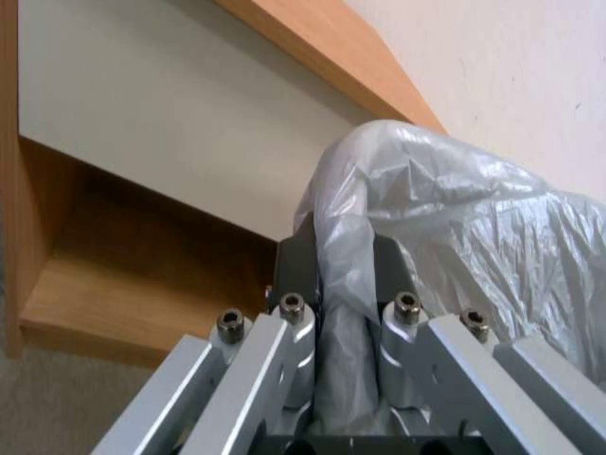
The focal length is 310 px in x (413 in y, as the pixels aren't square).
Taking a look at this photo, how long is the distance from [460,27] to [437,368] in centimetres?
68.3

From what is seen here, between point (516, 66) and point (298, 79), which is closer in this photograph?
point (298, 79)

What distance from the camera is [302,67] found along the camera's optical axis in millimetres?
247

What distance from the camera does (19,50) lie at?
217mm

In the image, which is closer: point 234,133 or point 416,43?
point 234,133

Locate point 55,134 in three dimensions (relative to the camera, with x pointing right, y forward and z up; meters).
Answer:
(-0.206, 0.253, 0.058)

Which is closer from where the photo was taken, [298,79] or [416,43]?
[298,79]

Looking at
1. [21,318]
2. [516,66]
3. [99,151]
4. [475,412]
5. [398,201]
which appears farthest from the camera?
[516,66]

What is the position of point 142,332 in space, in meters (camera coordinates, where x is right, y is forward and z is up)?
(-0.226, 0.432, -0.110)

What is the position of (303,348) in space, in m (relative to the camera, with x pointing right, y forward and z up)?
(0.000, 0.090, -0.026)

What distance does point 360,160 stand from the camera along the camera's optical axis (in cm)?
12.2

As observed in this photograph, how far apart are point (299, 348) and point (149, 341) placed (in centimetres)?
41.3

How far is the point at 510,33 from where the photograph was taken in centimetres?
62.9

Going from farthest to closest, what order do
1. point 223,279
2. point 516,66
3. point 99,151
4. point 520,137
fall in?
1. point 520,137
2. point 516,66
3. point 223,279
4. point 99,151

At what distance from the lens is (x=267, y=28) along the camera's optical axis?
8.68 inches

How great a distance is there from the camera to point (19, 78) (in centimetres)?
22.7

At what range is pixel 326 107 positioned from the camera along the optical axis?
267 mm

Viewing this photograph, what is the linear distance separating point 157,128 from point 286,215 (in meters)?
0.137

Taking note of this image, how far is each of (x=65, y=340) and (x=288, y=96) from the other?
15.08 inches

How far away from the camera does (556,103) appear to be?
0.737 meters

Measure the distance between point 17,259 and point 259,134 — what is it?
0.915 ft

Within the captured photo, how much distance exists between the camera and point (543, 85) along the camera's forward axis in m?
0.706

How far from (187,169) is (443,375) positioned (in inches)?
10.42
